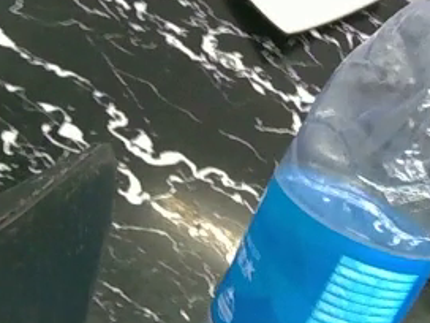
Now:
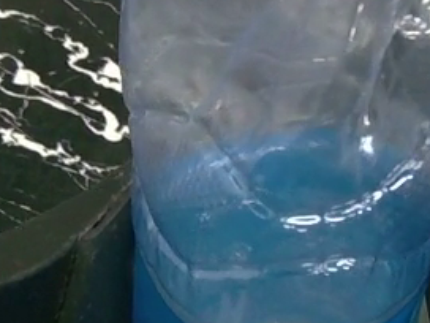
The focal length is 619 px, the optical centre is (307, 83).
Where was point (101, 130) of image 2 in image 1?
[125, 192]
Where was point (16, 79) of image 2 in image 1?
[61, 131]
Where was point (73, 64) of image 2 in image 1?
[112, 129]
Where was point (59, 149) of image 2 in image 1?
hidden
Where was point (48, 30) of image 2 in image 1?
[96, 95]
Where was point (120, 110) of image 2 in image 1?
[144, 177]
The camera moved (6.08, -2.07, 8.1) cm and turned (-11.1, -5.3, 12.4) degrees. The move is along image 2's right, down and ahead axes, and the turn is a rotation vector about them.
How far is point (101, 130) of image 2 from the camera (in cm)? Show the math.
In image 1: (125, 192)
Lens distortion: small
Corrected for the turn = (125, 192) rotated by (11.1, 5.3, -12.4) degrees = (202, 100)
Disparity in x = 202 − 101 = 101 px
Pixels from centre = 202 − 307 = -105 px
Depth = (focal length × move right − pixels from centre × move ahead) ÷ disparity = (619 × 6.08 − (-105) × 8.1) ÷ 101 = (3763.52 − (-850.5)) ÷ 101 = 4614.02 ÷ 101 = 45.7 cm
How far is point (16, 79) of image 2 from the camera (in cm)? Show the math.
In image 1: (61, 131)
Lens distortion: small
Corrected for the turn = (61, 131) rotated by (11.1, 5.3, -12.4) degrees = (128, 56)
Disparity in x = 128 − 16 = 112 px
Pixels from centre = 128 − 307 = -179 px
Depth = (focal length × move right − pixels from centre × move ahead) ÷ disparity = (619 × 6.08 − (-179) × 8.1) ÷ 112 = (3763.52 − (-1449.9)) ÷ 112 = 5213.42 ÷ 112 = 46.5 cm
